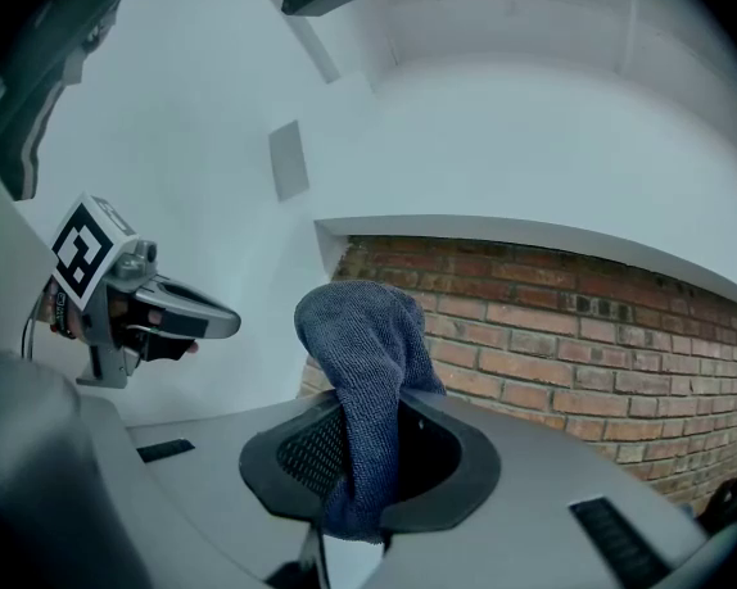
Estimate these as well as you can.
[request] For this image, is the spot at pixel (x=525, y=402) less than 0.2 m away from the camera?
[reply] No
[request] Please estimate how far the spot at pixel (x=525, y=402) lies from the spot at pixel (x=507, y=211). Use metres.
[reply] 0.416 m
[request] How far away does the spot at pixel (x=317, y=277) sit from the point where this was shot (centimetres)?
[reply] 63.5 cm
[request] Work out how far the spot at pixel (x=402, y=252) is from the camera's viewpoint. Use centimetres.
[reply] 58.3 cm
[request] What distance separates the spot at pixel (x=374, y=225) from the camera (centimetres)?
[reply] 52.9 cm
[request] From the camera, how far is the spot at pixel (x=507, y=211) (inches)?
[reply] 13.3 in
